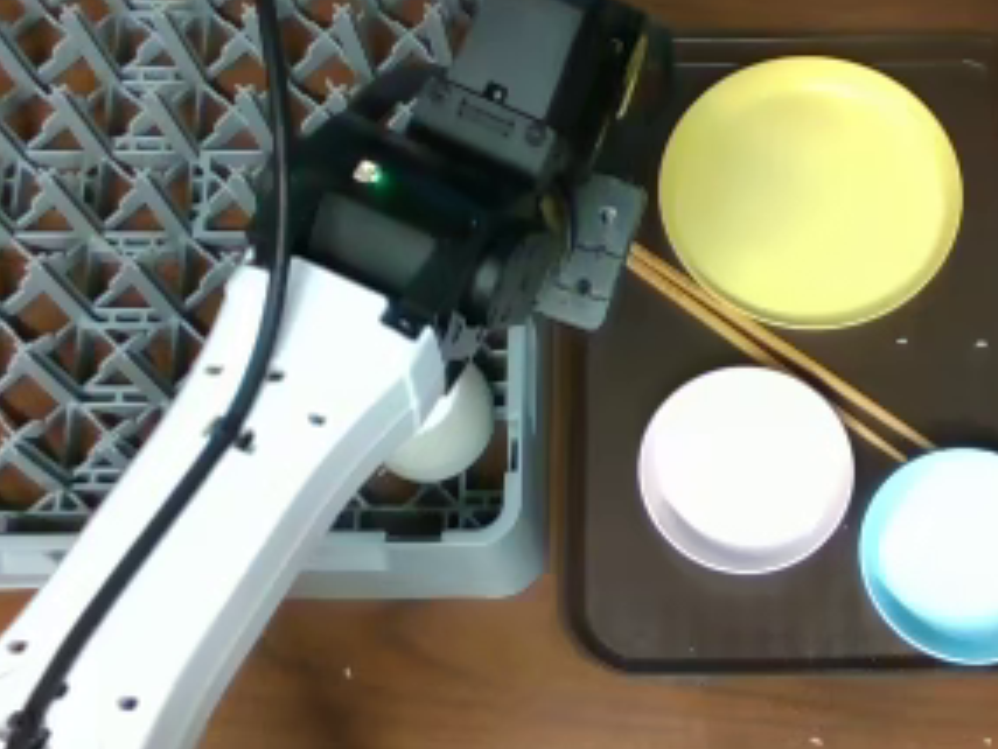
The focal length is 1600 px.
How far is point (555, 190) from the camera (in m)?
0.624
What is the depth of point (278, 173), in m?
0.510
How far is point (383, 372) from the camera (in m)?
0.469
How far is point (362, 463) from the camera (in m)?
0.488
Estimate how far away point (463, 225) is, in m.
0.489
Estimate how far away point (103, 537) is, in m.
0.441
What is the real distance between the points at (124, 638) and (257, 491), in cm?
5.3
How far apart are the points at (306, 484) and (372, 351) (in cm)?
4.3
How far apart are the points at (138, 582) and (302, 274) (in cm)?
10.3
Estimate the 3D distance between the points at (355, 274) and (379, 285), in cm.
0.8
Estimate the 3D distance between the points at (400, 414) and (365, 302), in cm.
3.7
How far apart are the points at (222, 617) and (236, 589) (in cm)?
0.8
